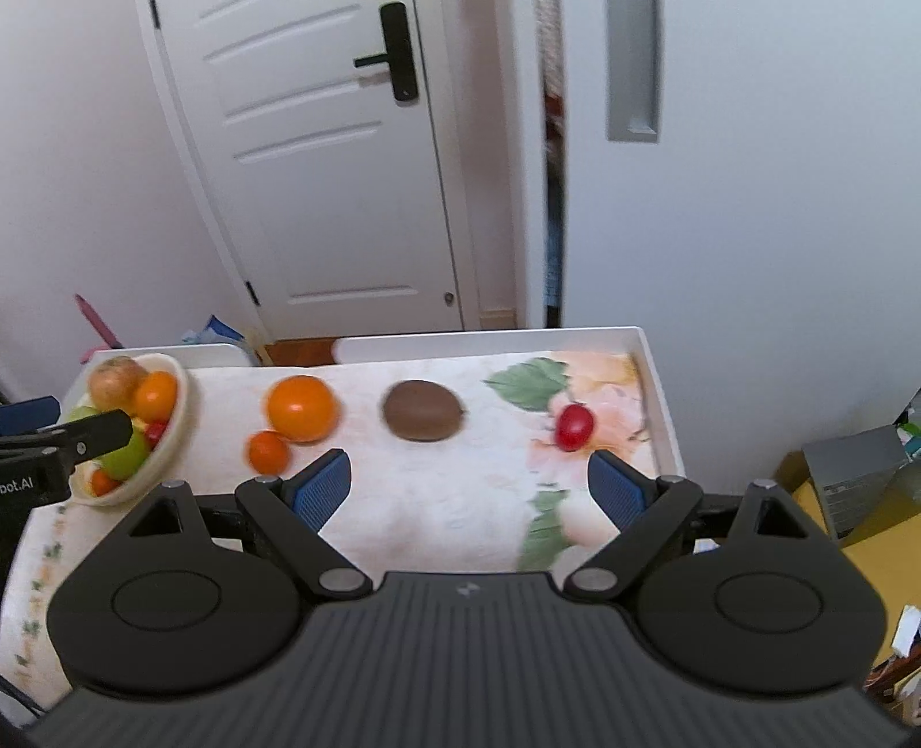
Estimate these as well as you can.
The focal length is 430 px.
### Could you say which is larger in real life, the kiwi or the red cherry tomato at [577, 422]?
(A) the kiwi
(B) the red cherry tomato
A

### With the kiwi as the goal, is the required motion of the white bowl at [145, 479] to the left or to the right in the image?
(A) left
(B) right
B

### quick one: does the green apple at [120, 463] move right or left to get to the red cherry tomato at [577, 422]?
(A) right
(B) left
A

